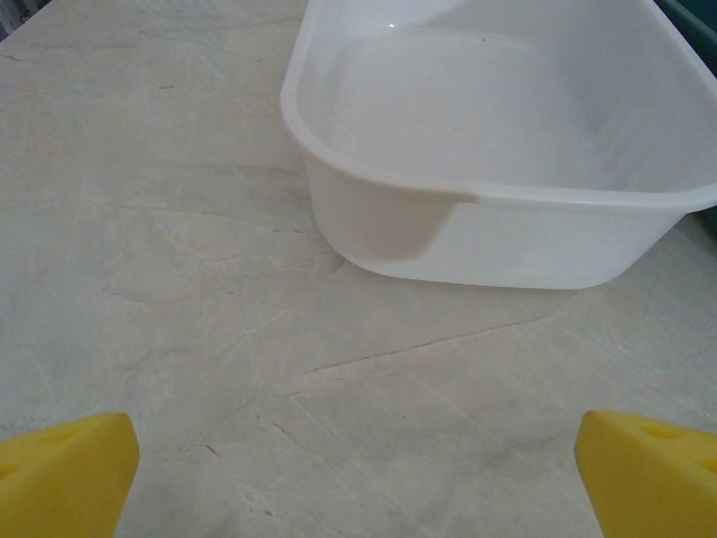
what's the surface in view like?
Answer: It's a pale grey-beige, stone-look surface.
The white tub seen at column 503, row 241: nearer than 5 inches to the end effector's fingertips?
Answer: yes
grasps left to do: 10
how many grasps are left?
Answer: There are 10 grasps left.
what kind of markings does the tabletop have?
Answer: Marble-like veins
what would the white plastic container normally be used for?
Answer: It's normally used for holding or carrying things.
